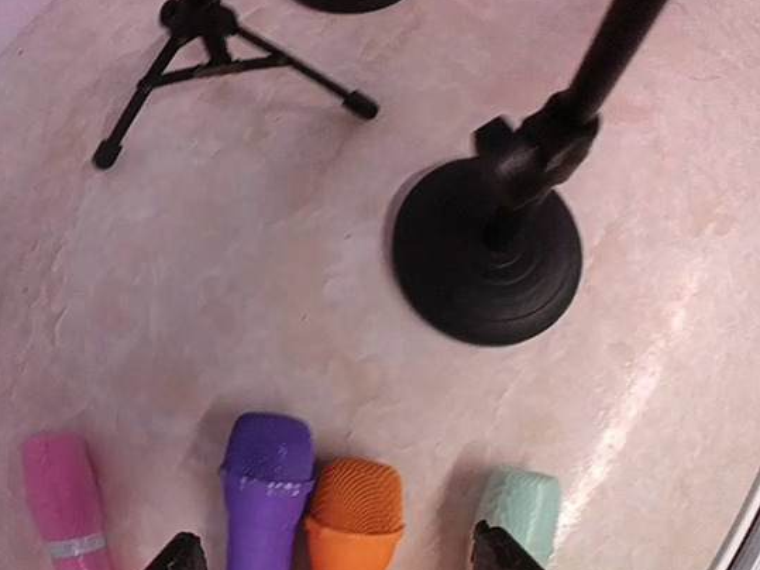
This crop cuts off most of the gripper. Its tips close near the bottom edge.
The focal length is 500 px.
What's the left-right separation from the fingertips to the orange microphone seen at column 353, row 525? [inches]
=> 0.3 inches right
If we only count the gripper's forward direction, how far is the purple microphone seen at column 268, row 463 from the fingertips?
[a] 9.1 inches [b] 4.2 inches [c] 1.9 inches [d] 19.6 inches
=> [b] 4.2 inches
What is the current distance between the fingertips and the pink microphone seen at column 61, row 487?
[a] 8.4 inches [b] 29.5 inches [c] 12.8 inches [d] 19.4 inches
=> [a] 8.4 inches
so is the purple microphone seen at column 268, row 463 left of the tool tip or what
[a] Yes [b] No
=> [a] Yes
Is the orange microphone seen at column 353, row 525 beyond where the jaws end up after a 8.3 inches advance along their pointing direction?
[a] Yes [b] No
=> [b] No
